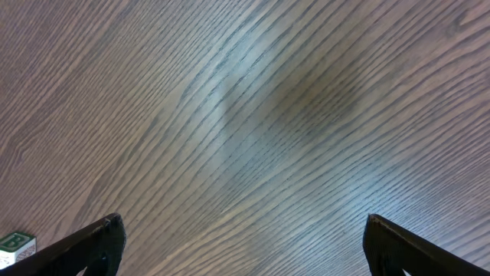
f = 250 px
Input: Need to align with the green-lettered cube: what's my horizontal and vertical correction?
a) 275 millimetres left; 172 millimetres down
b) 275 millimetres left; 172 millimetres up
c) 275 millimetres right; 172 millimetres up
d) 275 millimetres right; 172 millimetres down
Output: a) 275 millimetres left; 172 millimetres down
Input: Robot self-check: advance 300 millimetres in gripper direction; still short of the green-lettered cube?
a) No
b) Yes
Output: a) No
